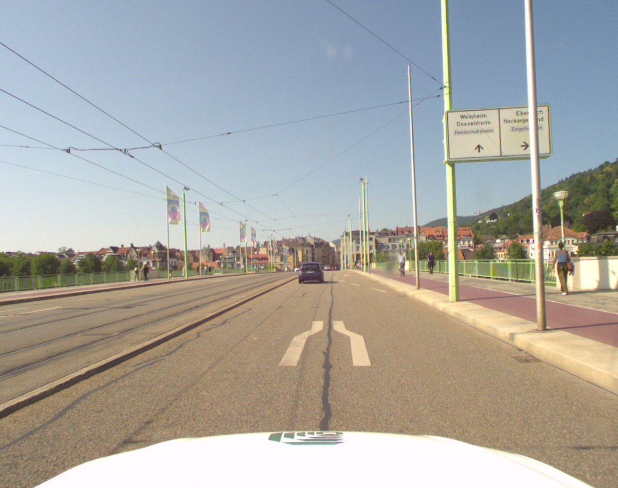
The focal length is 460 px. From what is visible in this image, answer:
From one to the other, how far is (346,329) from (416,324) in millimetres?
1904

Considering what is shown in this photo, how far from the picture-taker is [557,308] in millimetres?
11038

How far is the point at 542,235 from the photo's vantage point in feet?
27.4

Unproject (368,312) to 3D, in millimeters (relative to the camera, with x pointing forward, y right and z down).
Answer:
(13517, 1737, 2007)

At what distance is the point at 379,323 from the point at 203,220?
51397mm

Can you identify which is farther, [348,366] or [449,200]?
[449,200]

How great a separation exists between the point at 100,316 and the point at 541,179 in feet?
38.7

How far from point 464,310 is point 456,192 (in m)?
4.28

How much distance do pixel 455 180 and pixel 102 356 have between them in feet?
37.1

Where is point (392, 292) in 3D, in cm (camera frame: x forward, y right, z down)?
(2141, 389, 225)

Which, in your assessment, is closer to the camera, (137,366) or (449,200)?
(137,366)

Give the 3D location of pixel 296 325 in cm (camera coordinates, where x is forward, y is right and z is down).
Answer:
(1109, -32, 196)

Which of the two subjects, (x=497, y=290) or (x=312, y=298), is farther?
(x=312, y=298)

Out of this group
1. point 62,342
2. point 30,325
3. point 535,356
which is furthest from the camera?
point 30,325

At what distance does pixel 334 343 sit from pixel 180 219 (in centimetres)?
4257

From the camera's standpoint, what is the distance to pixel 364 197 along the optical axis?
53.0m

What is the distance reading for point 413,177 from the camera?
2043 cm

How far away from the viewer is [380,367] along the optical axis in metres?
6.47

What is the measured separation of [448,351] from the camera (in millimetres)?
7613

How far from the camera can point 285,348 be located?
806 centimetres

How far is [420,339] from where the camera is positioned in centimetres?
869

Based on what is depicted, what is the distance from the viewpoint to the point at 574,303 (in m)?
11.7

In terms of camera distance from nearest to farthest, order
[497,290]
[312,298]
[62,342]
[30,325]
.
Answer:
[62,342]
[30,325]
[497,290]
[312,298]
